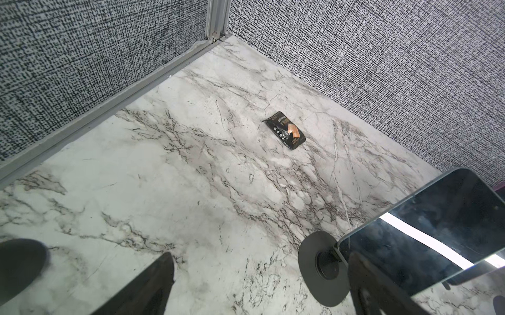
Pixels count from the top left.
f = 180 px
To bring the fingertips to the dark round stand located at (323, 269), the gripper must move 3.4 inches right, 5.5 inches down and 3.4 inches forward.
The approach depth from the fingertips to the black snack packet located at (288, 132) is about 9.6 inches.
Relative to my fingers, the black snack packet located at (288, 132) is on my right.
